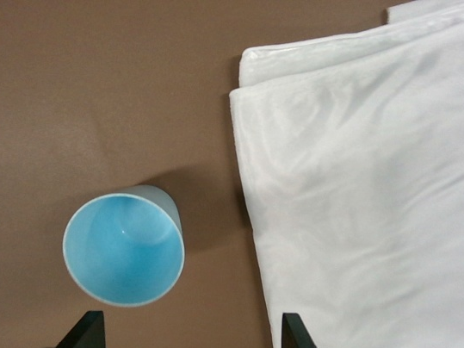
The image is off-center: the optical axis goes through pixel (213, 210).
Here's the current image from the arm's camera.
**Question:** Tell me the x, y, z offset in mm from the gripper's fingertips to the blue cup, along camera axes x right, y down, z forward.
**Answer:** (-67, -33, 122)

